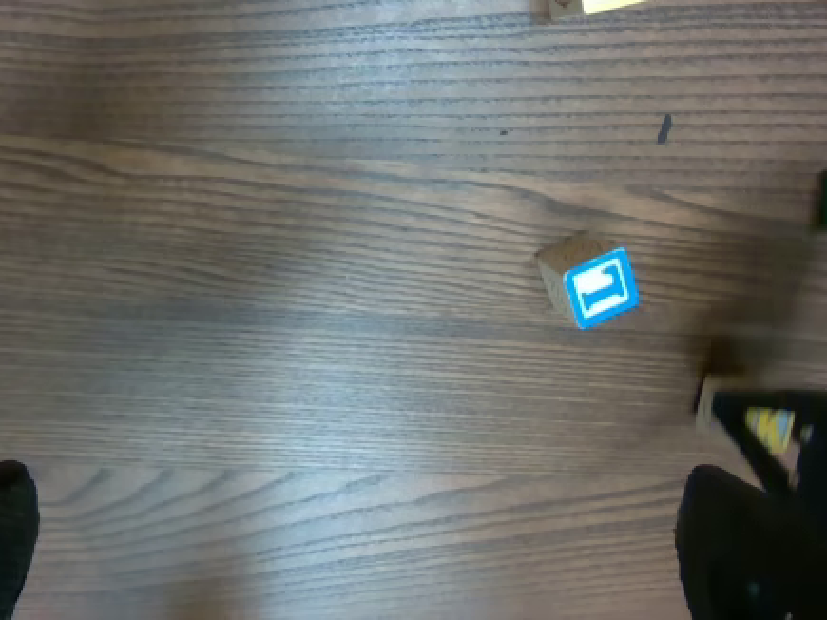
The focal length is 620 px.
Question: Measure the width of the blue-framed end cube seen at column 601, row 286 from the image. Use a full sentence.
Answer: From the image, the width of the blue-framed end cube seen at column 601, row 286 is estimated at 0.031 meters.

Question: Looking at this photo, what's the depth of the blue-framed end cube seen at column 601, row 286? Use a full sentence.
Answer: The depth of the blue-framed end cube seen at column 601, row 286 is 0.275 meters.

